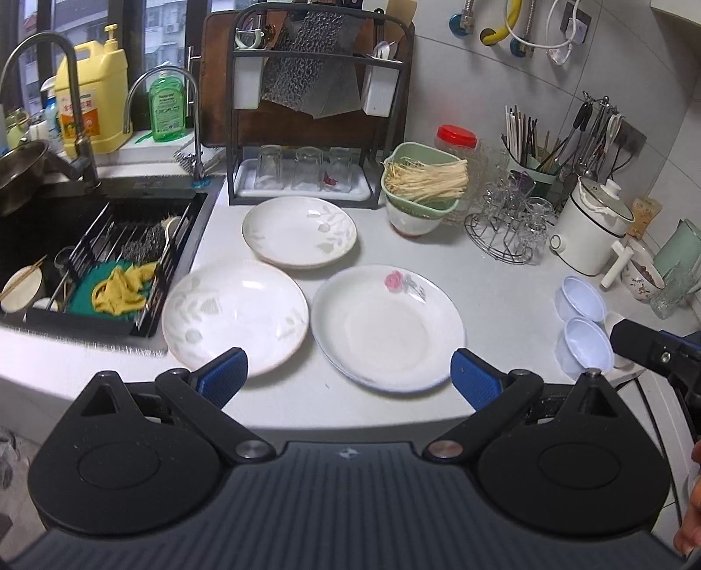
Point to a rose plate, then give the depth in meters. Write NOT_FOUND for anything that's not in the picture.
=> (388, 327), 0.443 m
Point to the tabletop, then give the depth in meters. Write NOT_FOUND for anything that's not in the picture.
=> (495, 281), 0.565 m
